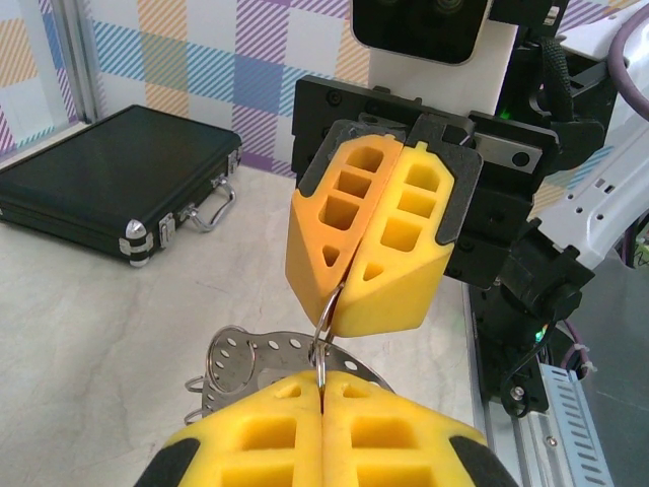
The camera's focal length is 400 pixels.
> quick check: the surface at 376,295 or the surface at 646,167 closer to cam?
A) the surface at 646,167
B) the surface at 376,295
B)
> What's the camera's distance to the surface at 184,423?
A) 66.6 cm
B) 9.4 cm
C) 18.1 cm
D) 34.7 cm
D)
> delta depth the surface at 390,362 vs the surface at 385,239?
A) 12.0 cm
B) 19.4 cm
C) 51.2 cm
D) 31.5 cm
D)
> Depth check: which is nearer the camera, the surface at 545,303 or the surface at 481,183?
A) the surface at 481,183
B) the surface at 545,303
A)
